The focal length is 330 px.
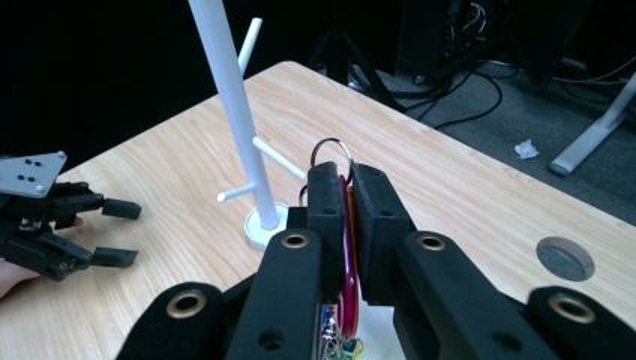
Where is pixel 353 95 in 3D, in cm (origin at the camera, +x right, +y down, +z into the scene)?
(6.1, -14.3, 54.4)

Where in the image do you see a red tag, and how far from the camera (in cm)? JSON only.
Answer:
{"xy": [348, 254], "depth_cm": 8.9}

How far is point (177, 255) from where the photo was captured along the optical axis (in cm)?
36.5

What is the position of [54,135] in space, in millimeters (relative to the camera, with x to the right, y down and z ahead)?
(-701, -121, 864)

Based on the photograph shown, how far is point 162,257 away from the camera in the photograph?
365 millimetres

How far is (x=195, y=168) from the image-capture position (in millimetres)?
458

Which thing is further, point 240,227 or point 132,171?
point 132,171

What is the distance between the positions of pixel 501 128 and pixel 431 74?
1.348ft

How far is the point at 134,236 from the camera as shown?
38.9 centimetres

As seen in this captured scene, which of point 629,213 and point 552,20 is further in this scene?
point 552,20

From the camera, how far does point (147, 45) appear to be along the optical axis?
0.916 meters

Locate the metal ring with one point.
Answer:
(332, 152)

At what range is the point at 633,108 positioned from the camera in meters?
1.426

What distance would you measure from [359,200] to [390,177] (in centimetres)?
33.0

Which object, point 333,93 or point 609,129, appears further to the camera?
point 609,129

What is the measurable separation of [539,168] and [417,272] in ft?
4.806

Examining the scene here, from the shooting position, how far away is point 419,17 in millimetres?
1458

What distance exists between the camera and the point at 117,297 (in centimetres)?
33.8

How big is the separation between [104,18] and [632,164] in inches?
71.82
